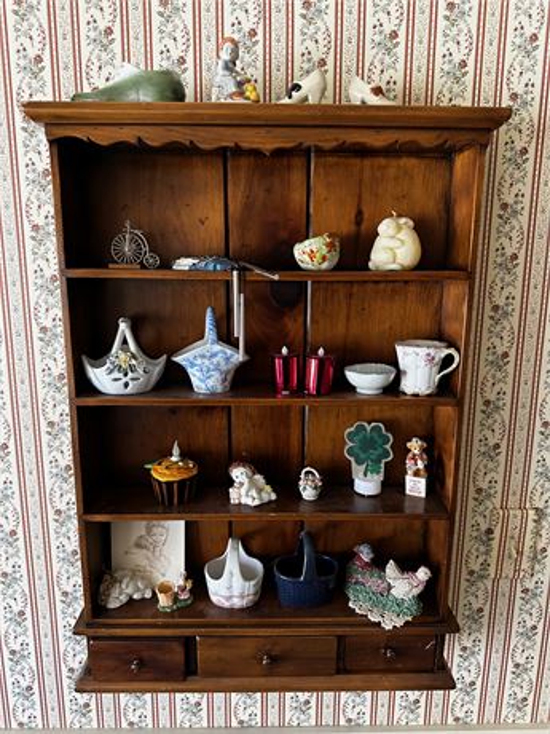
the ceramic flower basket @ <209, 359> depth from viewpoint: 116.8 cm.
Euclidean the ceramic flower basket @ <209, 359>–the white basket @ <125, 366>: 11.3 cm.
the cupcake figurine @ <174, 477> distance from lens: 120.6 cm.
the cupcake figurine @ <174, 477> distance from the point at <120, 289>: 27.8 cm.
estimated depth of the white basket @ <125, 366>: 115.9 cm.
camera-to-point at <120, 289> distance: 123.2 cm.
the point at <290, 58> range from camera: 120.7 cm.
